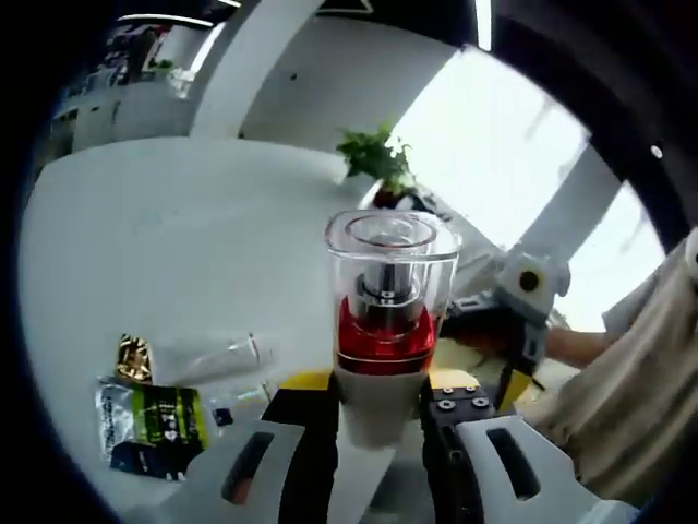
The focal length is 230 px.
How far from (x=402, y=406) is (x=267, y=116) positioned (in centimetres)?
339.2

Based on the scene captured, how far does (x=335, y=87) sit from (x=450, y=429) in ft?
9.917

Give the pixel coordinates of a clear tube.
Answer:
(218, 355)

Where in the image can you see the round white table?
[164,251]

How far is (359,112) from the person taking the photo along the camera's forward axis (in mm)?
2169

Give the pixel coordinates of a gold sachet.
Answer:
[135, 355]

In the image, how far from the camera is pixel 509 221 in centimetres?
197.4

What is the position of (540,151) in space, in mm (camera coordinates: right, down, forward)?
(1641, -1136, 1572)

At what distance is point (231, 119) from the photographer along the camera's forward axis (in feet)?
6.143

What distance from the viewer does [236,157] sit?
695 millimetres

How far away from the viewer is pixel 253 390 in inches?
8.76

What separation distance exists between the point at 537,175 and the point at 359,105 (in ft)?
6.638

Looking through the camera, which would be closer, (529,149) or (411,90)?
(529,149)

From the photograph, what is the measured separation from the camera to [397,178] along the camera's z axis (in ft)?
3.305

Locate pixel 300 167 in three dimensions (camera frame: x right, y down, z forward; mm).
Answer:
(-323, -463, 956)

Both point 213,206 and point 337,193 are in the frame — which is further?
point 337,193

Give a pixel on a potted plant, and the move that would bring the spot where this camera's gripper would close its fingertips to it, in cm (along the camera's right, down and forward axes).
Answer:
(376, 158), offset (2.8, -51.8, 78.5)

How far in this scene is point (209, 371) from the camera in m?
0.221

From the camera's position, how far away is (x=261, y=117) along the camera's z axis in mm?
2360

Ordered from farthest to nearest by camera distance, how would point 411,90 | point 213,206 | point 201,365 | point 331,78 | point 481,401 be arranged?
point 331,78
point 411,90
point 213,206
point 201,365
point 481,401

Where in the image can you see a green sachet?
[153,420]

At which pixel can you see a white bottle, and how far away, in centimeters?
(384, 311), 7.7 centimeters

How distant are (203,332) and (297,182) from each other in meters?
0.690
